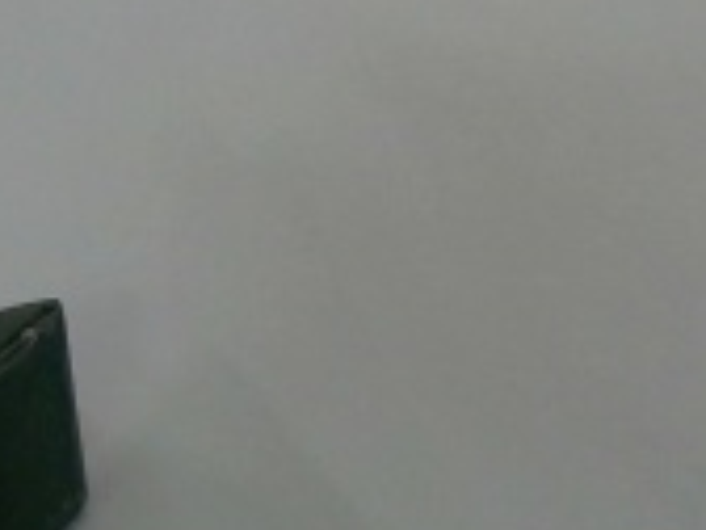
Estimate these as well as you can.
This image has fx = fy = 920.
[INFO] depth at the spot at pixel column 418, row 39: 0.14 metres
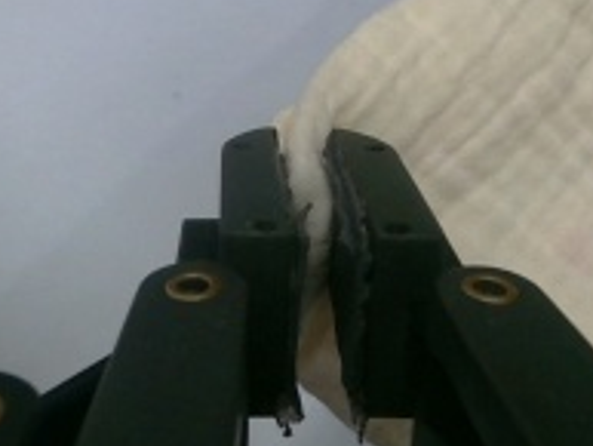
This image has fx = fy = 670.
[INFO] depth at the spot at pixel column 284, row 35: 0.30 metres
